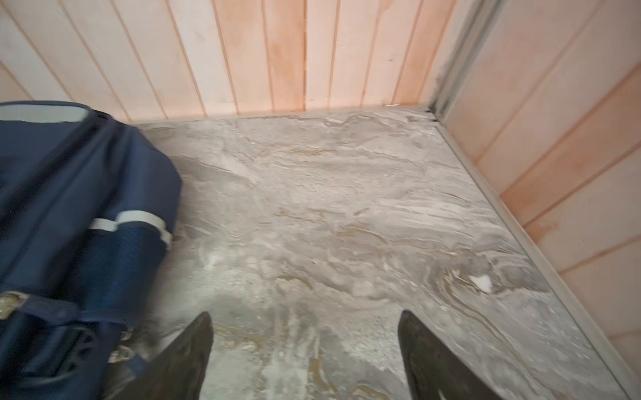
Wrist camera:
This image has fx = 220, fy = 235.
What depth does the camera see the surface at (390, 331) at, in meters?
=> approximately 0.216 meters
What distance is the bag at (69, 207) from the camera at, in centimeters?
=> approximately 18.5 centimeters
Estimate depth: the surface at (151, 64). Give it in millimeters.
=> approximately 383 millimeters
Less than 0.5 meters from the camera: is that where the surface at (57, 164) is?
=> yes
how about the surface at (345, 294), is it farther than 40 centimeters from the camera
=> no
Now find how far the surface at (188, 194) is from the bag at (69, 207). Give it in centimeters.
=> approximately 13.2 centimeters
